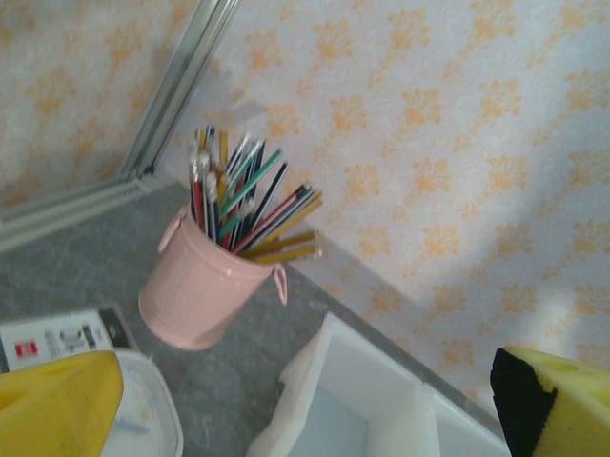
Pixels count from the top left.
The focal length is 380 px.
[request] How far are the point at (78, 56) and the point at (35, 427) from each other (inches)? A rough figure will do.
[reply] It comes to 15 inches.
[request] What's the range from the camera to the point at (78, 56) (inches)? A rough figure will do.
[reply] It's about 14 inches away.
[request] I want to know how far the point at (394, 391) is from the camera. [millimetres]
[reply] About 375 millimetres.
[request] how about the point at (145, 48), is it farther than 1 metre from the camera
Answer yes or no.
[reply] no
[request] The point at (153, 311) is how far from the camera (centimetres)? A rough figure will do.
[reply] Estimated at 33 centimetres.
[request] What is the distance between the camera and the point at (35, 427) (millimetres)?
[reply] 67 millimetres, roughly.
